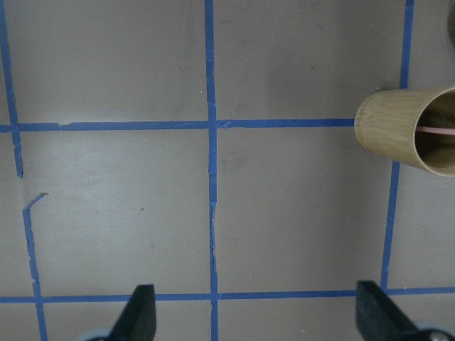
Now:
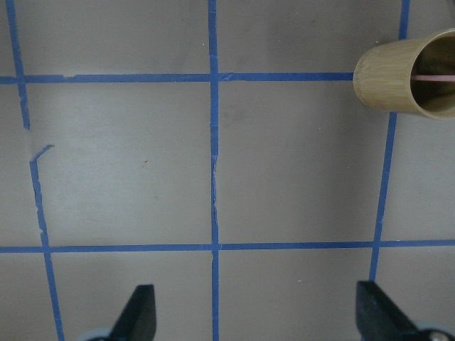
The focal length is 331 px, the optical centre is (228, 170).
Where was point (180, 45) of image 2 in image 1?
[177, 92]
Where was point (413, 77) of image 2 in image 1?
[417, 131]
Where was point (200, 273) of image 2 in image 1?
[198, 323]
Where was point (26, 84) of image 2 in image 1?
[20, 133]
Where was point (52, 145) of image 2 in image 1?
[46, 194]
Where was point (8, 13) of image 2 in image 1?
[3, 62]
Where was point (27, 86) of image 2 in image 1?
[21, 134]
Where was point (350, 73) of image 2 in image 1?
[351, 119]
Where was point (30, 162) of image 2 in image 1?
[23, 210]
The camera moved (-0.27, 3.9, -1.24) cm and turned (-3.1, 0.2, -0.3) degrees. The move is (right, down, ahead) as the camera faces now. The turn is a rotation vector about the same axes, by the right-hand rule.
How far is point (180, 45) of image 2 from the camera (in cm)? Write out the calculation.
Match in image 1: (177, 92)
Lens distortion: small
Corrected for the turn = (177, 92) rotated by (3.1, -0.2, 0.3) degrees = (176, 73)
Parallax in y = 73 - 45 = 28 px
Pixels from centre = 73 - 170 = -97 px
Depth = (focal length * move down - pixels from centre * move ahead) / parallax = (331 * 3.9 - (-97) * (-1.24)) / 28 = (1290.9 - 120.28) / 28 = 1170.62 / 28 = 41.8 cm
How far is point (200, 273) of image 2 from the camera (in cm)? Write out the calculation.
Match in image 1: (198, 323)
Lens distortion: small
Corrected for the turn = (198, 323) rotated by (3.1, -0.2, 0.3) degrees = (197, 302)
Parallax in y = 302 - 273 = 29 px
Pixels from centre = 302 - 170 = 132 px
Depth = (focal length * move down - pixels from centre * move ahead) / parallax = (331 * 3.9 - 132 * (-1.24)) / 29 = (1290.9 - (-163.68)) / 29 = 1454.58 / 29 = 50.2 cm
